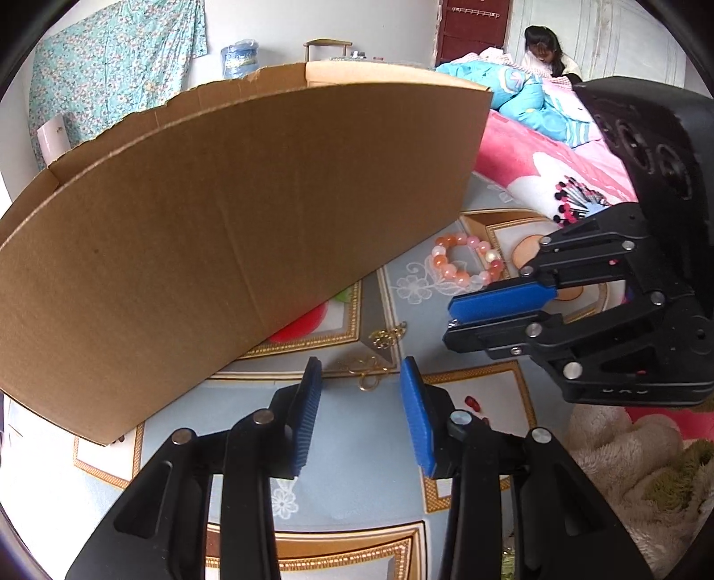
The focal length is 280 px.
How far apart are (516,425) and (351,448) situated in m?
0.084

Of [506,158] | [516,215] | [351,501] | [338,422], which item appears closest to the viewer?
[351,501]

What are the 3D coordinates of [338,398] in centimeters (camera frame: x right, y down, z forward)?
(-0.9, 4.6, 12.3)

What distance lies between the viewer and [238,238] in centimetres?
8.6

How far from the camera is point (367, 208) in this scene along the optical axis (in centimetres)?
12.3

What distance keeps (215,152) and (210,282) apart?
1.84 inches

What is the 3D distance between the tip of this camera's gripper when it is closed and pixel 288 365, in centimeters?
3.4

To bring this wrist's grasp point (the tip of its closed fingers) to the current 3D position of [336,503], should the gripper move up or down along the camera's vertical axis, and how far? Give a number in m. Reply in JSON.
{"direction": "down", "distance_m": 0.050}

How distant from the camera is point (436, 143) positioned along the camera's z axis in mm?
122

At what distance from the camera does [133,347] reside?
0.250ft

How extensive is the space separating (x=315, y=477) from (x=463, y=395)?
8.0cm

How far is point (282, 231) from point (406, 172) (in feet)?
0.227

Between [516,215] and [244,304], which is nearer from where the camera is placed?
[244,304]

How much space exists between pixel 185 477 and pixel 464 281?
0.172m

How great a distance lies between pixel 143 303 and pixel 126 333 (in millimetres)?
15

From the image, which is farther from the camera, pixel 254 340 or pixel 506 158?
pixel 506 158

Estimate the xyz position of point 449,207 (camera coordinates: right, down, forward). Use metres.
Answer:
(0.067, -0.069, 0.186)

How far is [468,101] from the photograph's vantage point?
0.367 feet

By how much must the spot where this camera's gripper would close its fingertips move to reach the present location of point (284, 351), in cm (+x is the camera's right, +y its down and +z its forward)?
(-3.7, -0.9, 0.7)

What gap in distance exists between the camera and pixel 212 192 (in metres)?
0.067

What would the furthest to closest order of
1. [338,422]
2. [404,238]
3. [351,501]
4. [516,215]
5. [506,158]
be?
1. [506,158]
2. [516,215]
3. [404,238]
4. [338,422]
5. [351,501]

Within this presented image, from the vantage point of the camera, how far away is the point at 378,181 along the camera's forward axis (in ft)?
0.375

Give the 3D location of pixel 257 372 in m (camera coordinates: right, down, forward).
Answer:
(-0.050, 0.036, 0.129)

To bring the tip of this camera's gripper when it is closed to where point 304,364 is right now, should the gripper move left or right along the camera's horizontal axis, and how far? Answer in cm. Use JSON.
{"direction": "left", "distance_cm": 2.6}

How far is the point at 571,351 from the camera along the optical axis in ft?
0.274

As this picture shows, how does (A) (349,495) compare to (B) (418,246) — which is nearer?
(A) (349,495)

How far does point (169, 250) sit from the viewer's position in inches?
2.68
